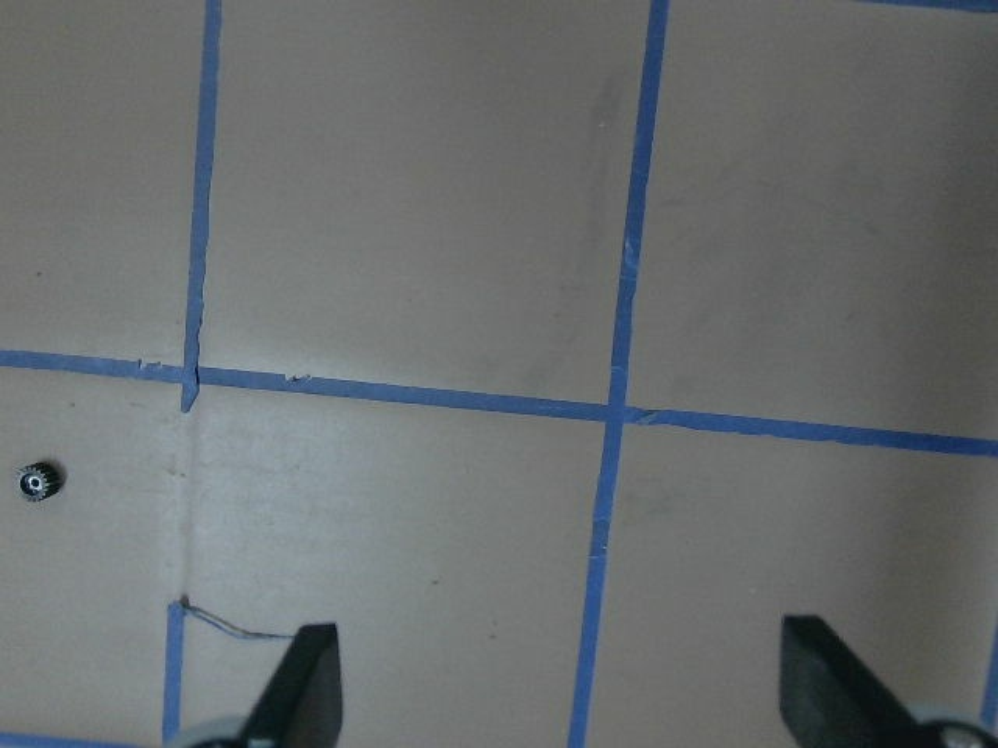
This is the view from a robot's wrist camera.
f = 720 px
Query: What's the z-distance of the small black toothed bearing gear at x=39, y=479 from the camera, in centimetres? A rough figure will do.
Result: About 42 cm
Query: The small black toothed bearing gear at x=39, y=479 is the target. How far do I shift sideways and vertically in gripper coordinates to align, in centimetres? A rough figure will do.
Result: Left by 28 cm; down by 3 cm
